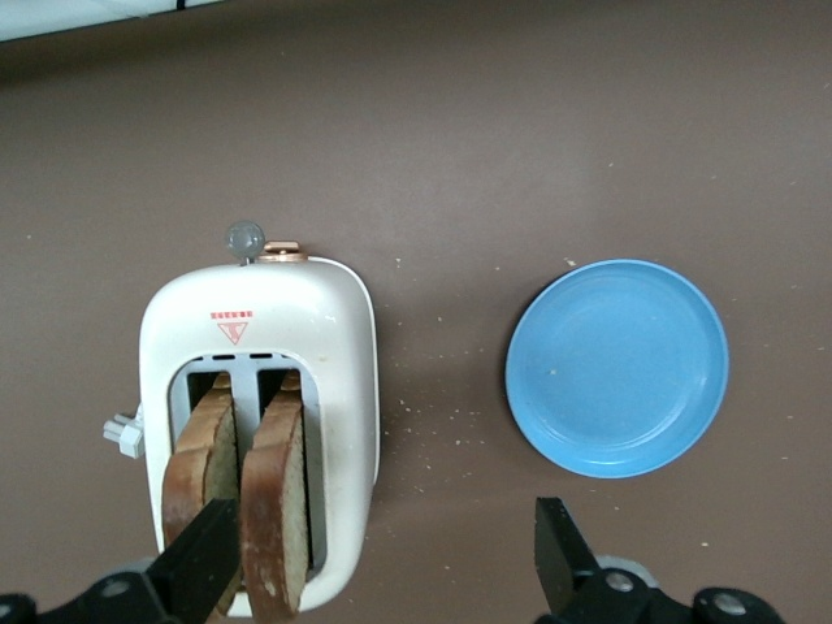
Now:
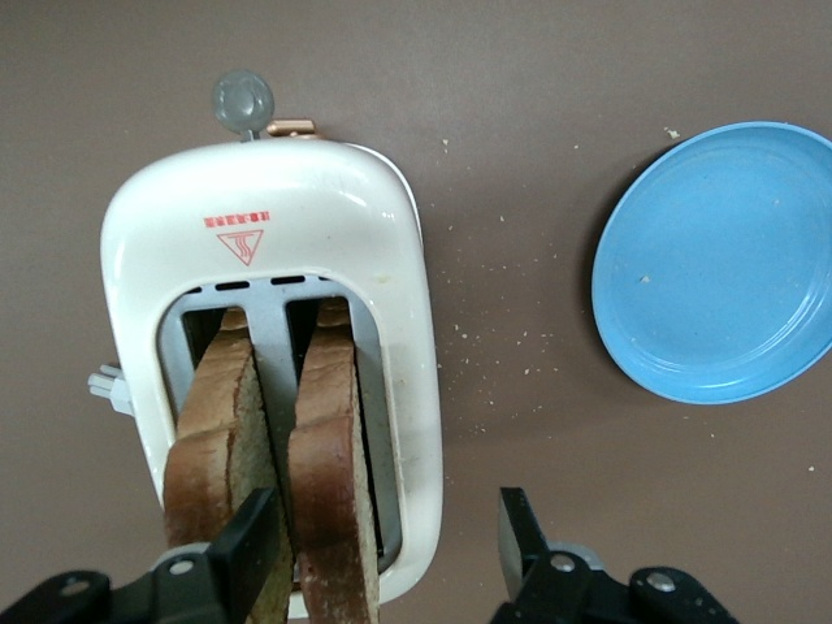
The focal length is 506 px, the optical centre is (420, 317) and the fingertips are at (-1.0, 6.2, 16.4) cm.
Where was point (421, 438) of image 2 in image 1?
[345, 474]
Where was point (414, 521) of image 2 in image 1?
[336, 538]
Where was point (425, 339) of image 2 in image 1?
[353, 402]
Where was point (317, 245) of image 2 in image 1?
[281, 334]
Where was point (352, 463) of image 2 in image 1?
[284, 474]
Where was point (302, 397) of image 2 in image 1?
[259, 431]
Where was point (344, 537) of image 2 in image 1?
[272, 519]
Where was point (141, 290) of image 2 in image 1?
[163, 356]
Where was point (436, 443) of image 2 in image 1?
[358, 481]
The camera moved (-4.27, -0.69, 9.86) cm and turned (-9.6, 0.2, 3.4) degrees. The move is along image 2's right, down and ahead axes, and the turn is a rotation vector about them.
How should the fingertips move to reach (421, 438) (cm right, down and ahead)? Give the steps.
Match in image 1: (345, 474)
Lens distortion: small
Without the rotation = (345, 474) rotated by (9.6, -0.2, -3.4) degrees = (353, 389)
Shift in x = 353 - 421 = -68 px
Pixels from centre = 353 - 420 = -67 px
Depth = (focal length * move right - pixels from centre * move ahead) / shift = (506 * (-4.27) - (-67) * 9.86) / (-68) = (-2160.62 - (-660.62)) / (-68) = -1500 / (-68) = 22.1 cm
Right of the camera = (x - centre x) * depth / focal length = (421 - 420) * 22.1 / 506 = 0.0 cm
Down from the camera = (y - centre y) * depth / focal length = (438 - 317) * 22.1 / 506 = 5.3 cm
From the fingertips = (right, down, depth) - fingertips = (0.0, 5.3, 22.1) - (-1.0, 6.2, 16.4) = (1.0, -0.9, 5.7) cm
Between the fingers? no
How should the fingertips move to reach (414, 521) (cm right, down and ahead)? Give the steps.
Match in image 1: (336, 538)
Lens distortion: small
Without the rotation = (336, 538) rotated by (9.6, -0.2, -3.4) degrees = (349, 448)
Shift in y = 448 - 521 = -73 px
Pixels from centre = 448 - 317 = 131 px
Depth = (focal length * move down - pixels from centre * move ahead) / shift = (506 * (-0.69) - 131 * 9.86) / (-73) = (-349.14 - 1291.66) / (-73) = -1640.8 / (-73) = 22.5 cm
Right of the camera = (x - centre x) * depth / focal length = (414 - 420) * 22.5 / 506 = -0.3 cm
Down from the camera = (y - centre y) * depth / focal length = (521 - 317) * 22.5 / 506 = 9.1 cm
From the fingertips = (right, down, depth) - fingertips = (-0.3, 9.1, 22.5) - (-1.0, 6.2, 16.4) = (0.7, 2.9, 6.1) cm
Between the fingers? no
